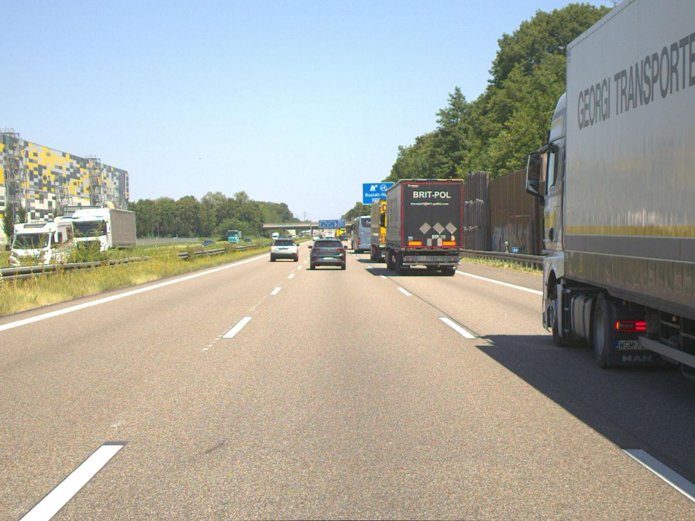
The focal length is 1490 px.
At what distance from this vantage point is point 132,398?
45.1 ft

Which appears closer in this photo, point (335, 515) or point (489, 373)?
point (335, 515)

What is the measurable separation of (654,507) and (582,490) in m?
0.63

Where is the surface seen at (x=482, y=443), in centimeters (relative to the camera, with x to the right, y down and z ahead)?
(100, 134, 1100)

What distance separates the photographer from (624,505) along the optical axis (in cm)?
845

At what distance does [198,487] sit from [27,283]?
90.2 ft

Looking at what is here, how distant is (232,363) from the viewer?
17.6 meters

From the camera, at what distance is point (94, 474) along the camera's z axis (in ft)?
31.0

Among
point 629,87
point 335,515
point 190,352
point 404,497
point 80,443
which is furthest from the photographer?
point 190,352

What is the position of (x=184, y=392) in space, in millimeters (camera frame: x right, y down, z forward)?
(-1571, 1267, 14369)

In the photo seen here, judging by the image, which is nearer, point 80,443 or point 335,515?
point 335,515

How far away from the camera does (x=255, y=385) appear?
15109 mm

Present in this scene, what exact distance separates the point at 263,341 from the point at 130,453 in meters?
10.8

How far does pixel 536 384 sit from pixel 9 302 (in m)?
17.8

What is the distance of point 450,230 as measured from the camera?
5997 centimetres

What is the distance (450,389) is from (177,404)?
281cm

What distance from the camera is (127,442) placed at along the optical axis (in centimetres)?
1082

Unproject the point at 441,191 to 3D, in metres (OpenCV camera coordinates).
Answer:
(3.81, -2.77, 59.95)

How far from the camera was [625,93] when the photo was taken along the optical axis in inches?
648

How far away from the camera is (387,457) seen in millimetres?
10219

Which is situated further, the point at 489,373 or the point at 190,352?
the point at 190,352

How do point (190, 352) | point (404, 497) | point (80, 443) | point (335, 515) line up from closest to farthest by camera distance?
point (335, 515) → point (404, 497) → point (80, 443) → point (190, 352)

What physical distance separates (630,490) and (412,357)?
9.75 metres
